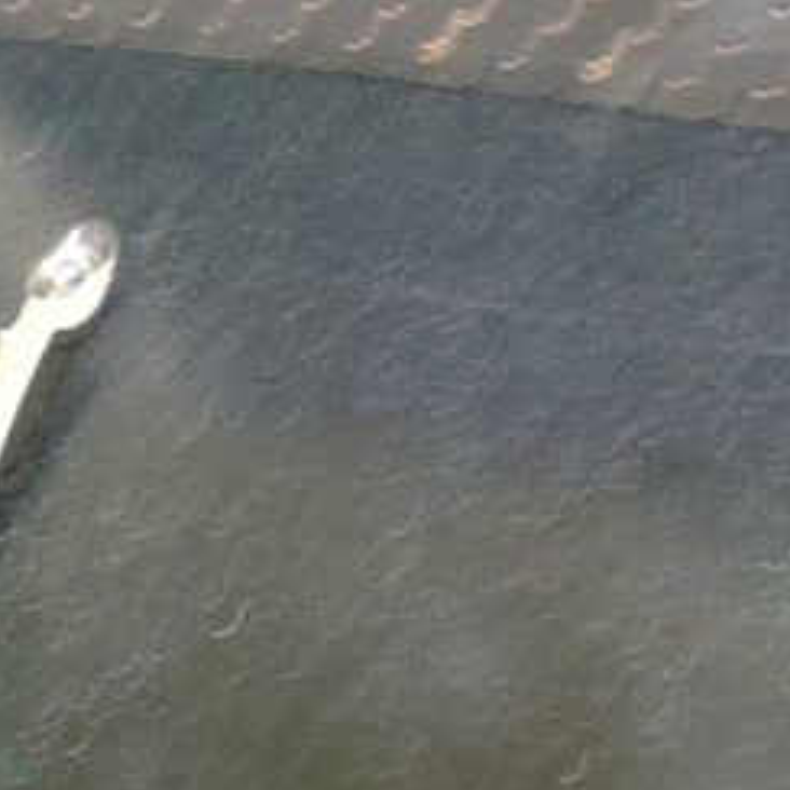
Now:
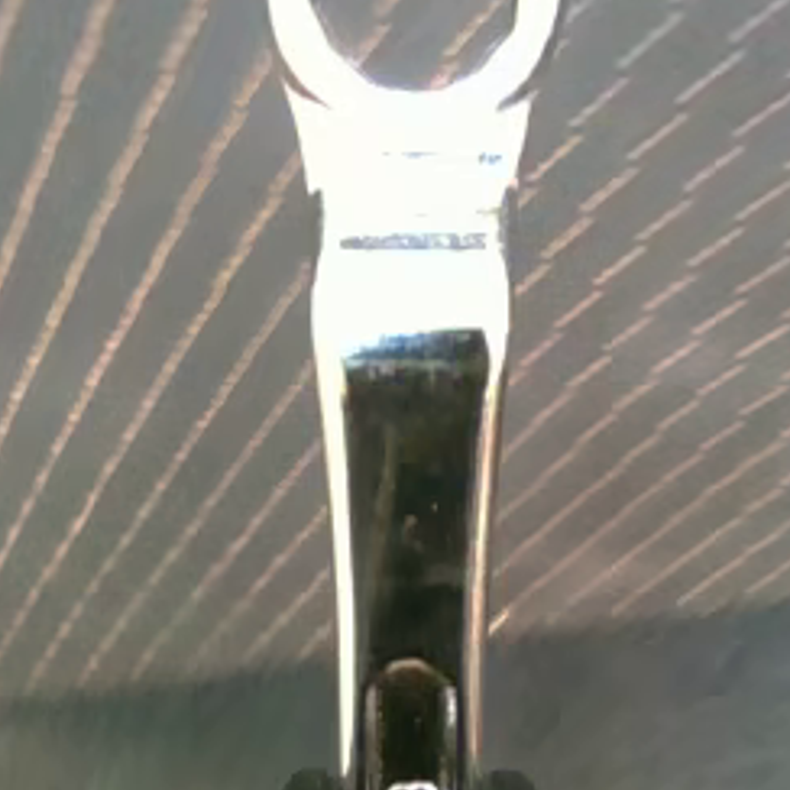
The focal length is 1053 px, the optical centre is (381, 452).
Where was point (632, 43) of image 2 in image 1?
out of view
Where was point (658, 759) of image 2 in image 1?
[747, 250]
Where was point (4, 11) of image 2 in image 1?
out of view
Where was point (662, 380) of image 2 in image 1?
out of view
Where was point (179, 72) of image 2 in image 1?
out of view
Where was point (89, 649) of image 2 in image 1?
out of view
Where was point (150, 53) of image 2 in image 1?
out of view
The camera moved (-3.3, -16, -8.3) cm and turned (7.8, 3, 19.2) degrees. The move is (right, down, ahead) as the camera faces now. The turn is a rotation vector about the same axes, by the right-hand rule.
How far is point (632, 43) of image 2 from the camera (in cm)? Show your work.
In image 1: out of view, so can't triangulate
Depth ≈ 23.9 cm
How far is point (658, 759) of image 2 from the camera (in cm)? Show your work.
In image 1: (747, 250)
Lens distortion: small
Without the rotation = (747, 250) rotated by (-7.8, -3, -19.2) degrees = (620, 300)
Parallax in y = 300 - 759 = -459 px
Pixels from centre = 300 - 452 = -152 px
Depth = (focal length · move down - pixels from centre · move ahead) / parallax = (1053 · (-16) - (-152) · (-8.3)) / (-459) = (-16848 - 1261.6) / (-459) = -18109.6 / (-459) = 39.5 cm
